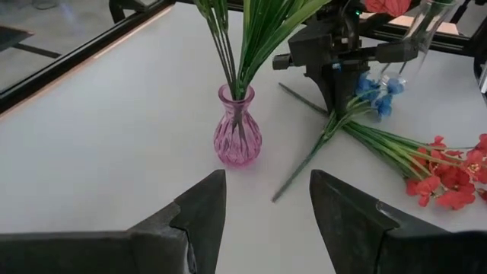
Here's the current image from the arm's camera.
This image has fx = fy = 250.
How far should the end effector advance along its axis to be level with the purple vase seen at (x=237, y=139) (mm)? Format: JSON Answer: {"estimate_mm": 171}
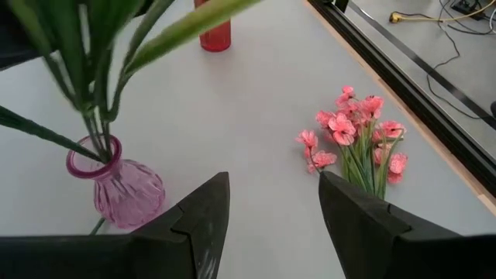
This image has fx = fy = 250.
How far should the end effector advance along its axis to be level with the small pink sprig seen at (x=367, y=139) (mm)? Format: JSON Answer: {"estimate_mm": 183}
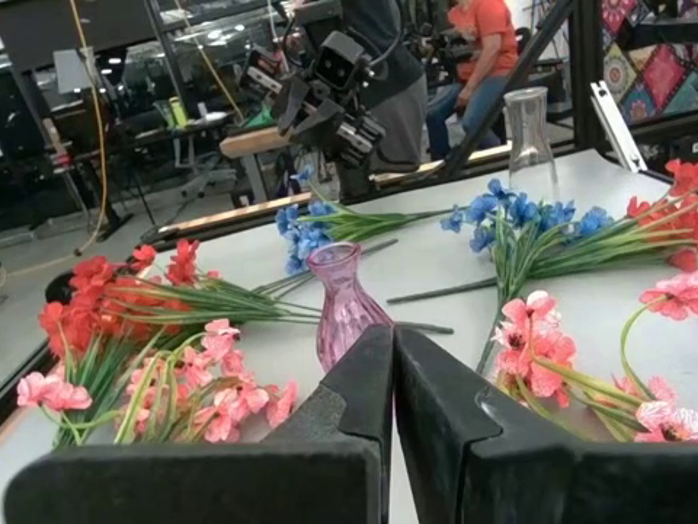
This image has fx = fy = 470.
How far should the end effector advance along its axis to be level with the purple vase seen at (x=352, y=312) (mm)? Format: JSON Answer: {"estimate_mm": 195}
